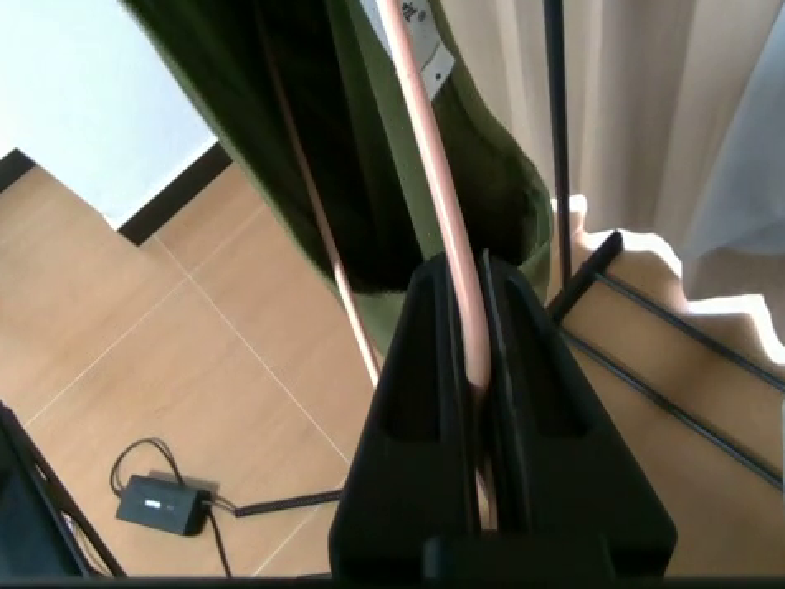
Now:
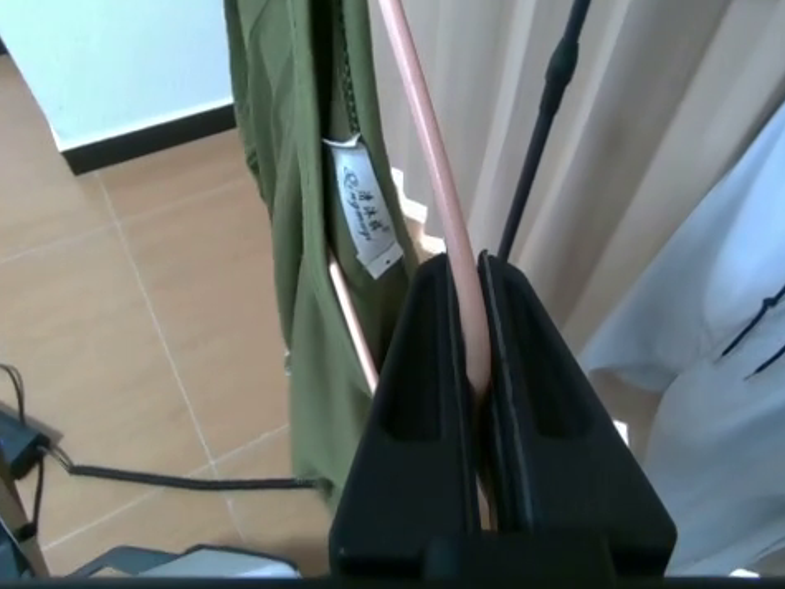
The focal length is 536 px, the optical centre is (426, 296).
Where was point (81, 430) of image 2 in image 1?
[233, 475]
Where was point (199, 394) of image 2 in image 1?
[319, 409]
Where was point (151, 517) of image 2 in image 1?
[319, 534]
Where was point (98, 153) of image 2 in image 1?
[148, 217]
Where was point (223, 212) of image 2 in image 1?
[276, 228]
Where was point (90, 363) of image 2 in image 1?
[215, 412]
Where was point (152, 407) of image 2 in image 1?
[283, 435]
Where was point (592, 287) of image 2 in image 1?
[673, 162]
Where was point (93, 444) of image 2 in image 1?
[247, 484]
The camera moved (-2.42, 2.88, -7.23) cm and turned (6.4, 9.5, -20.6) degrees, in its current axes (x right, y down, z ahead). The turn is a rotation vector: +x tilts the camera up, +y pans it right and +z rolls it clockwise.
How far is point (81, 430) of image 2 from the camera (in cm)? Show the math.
Match in image 1: (233, 475)
Lens distortion: small
Without the rotation = (233, 475) rotated by (-6.4, -9.5, 20.6) degrees = (46, 454)
Shift in x = 46 - 81 = -35 px
Pixels from centre = 46 - 426 = -380 px
Depth = (focal length * move right - pixels from centre * move ahead) / shift = (536 * (-2.42) - (-380) * (-7.23)) / (-35) = (-1297.12 - 2747.4) / (-35) = -4044.52 / (-35) = 115.6 cm
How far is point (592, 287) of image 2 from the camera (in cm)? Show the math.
Match in image 1: (673, 162)
Lens distortion: small
Without the rotation = (673, 162) rotated by (-6.4, -9.5, 20.6) degrees = (589, 302)
Shift in y = 302 - 287 = 15 px
Pixels from centre = 302 - 296 = 6 px
Depth = (focal length * move down - pixels from centre * move ahead) / shift = (536 * 2.88 - 6 * (-7.23)) / 15 = (1543.68 - (-43.38)) / 15 = 1587.06 / 15 = 105.8 cm
